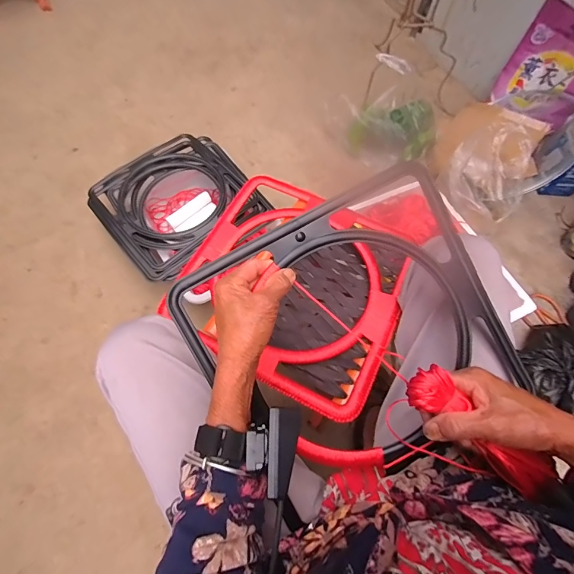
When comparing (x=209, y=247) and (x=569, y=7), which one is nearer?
(x=209, y=247)

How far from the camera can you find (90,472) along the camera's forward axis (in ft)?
2.466

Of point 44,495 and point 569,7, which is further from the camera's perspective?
point 569,7

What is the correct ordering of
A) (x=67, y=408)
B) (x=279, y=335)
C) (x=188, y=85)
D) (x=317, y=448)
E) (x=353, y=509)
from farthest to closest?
(x=188, y=85)
(x=67, y=408)
(x=279, y=335)
(x=317, y=448)
(x=353, y=509)

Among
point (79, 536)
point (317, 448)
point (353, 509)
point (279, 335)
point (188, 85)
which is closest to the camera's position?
point (353, 509)

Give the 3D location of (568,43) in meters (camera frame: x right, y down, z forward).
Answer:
(0.757, -0.656, 0.946)

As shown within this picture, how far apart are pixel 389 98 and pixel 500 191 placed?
0.417 meters

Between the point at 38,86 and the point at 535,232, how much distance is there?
1680 mm

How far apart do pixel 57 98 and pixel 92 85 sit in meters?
0.128

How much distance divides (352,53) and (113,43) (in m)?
0.952

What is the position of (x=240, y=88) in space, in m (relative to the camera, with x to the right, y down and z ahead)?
(-0.170, -0.723, 1.246)

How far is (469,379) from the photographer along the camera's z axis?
35.5 centimetres

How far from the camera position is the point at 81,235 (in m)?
0.960

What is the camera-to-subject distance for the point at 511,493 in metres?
0.360

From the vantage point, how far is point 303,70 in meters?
1.364

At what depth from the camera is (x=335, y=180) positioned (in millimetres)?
1151

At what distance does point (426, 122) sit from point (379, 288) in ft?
2.545

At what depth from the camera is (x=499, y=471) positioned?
1.161 feet

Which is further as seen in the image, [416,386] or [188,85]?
[188,85]

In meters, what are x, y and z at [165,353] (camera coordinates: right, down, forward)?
(-0.146, 0.079, 0.419)

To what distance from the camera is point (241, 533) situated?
277 millimetres

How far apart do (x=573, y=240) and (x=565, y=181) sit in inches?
6.93

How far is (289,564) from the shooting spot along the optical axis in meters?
0.347
